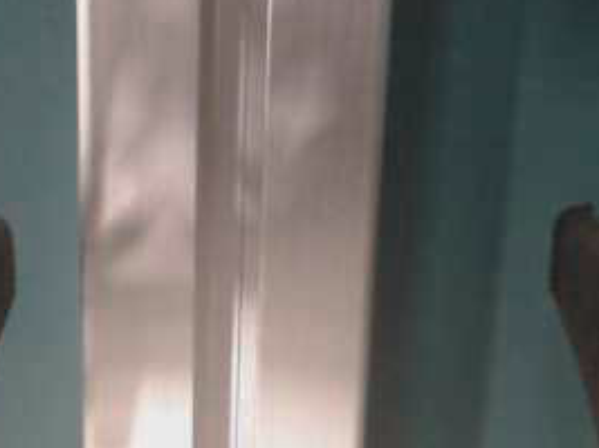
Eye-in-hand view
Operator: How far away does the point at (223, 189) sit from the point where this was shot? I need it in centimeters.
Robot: ~14 centimeters
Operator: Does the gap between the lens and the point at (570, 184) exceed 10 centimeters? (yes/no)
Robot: yes
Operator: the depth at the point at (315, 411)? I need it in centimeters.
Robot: ~15 centimeters
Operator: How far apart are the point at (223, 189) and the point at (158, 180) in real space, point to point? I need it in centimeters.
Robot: ~1 centimeter
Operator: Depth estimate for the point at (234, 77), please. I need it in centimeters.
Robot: ~14 centimeters
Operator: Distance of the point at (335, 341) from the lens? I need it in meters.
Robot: ~0.15 meters
